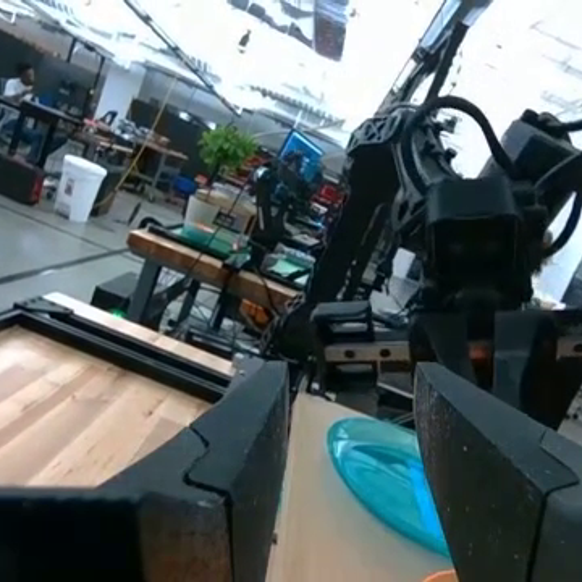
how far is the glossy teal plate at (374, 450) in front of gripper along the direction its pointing 23 cm.
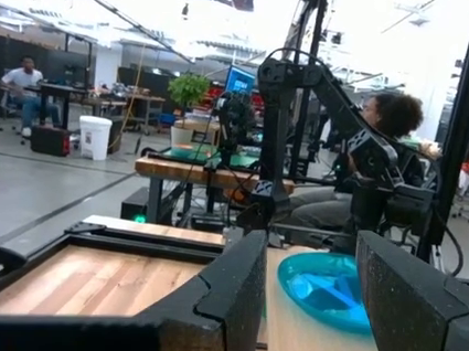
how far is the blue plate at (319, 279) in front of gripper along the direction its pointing 24 cm.
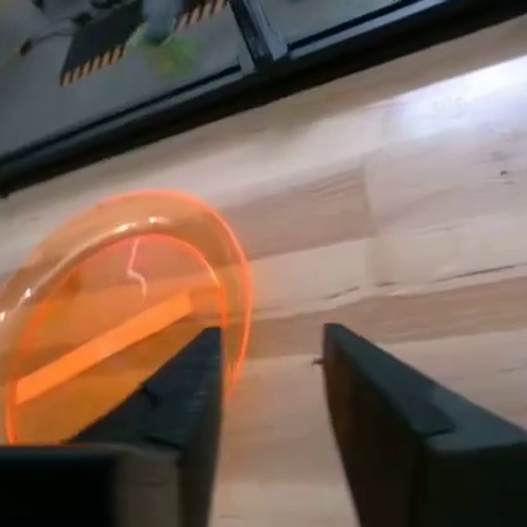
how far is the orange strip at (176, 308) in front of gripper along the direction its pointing 10 cm.
